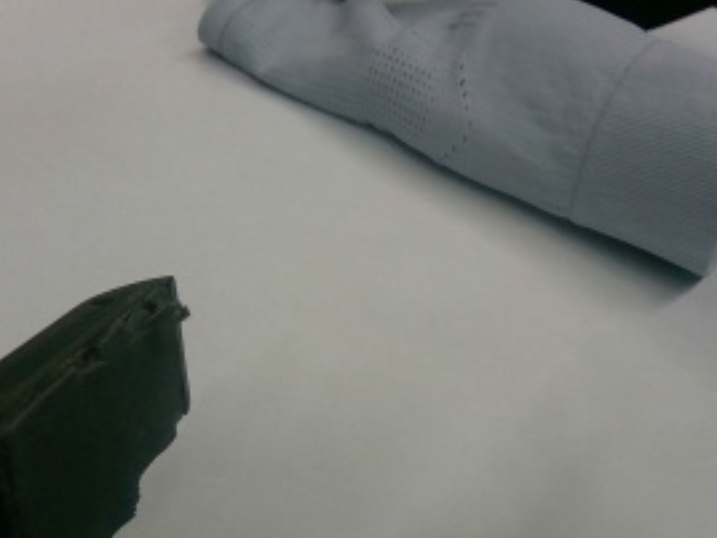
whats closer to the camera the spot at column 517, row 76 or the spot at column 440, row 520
The spot at column 440, row 520.
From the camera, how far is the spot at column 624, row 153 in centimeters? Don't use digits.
Twenty-one centimetres.
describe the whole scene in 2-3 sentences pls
A blue-grey fabric item with rows of small perforations and a ribbed band lies across the top right of a plain whitish surface. A dark, rough-edged piece, probably part of the gripper, pokes in from the lower left. Most of the surface between them is empty, and there are black areas at the top right corner.
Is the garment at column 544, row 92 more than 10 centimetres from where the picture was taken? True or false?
True.
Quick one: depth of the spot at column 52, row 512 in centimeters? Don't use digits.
Seven centimetres.
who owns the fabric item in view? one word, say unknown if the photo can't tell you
Unknown
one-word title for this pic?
Fabric
